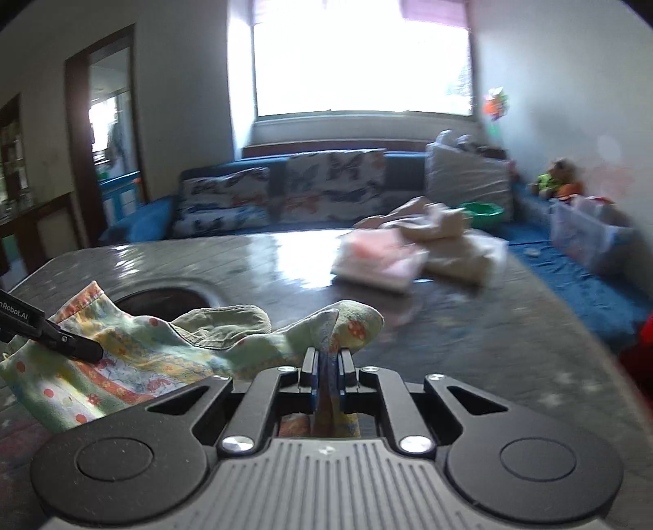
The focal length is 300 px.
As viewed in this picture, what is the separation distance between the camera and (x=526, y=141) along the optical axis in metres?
1.702

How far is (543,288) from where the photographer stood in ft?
1.284

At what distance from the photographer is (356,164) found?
1782 mm

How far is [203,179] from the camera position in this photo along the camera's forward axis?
1.824 m

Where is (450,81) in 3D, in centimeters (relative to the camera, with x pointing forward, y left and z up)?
(227.8, -120.1, 194.4)

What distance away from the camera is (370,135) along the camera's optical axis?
2.411 meters

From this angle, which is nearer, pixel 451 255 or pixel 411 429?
pixel 411 429

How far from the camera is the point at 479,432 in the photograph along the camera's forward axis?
0.056 m

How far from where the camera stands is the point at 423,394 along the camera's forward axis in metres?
0.086

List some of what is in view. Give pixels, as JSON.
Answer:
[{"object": "garment", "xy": [135, 359]}]

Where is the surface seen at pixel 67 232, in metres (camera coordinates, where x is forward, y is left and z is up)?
(2.136, 2.537, 0.483)

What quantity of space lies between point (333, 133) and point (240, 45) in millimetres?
1143

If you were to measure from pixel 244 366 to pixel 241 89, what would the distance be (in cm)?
248.1

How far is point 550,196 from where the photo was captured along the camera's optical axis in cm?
142.5

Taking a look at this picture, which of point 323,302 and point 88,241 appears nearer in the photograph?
point 323,302

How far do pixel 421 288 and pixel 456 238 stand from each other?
0.145 meters

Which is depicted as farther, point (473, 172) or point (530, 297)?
point (473, 172)

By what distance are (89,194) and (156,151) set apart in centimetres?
99.1
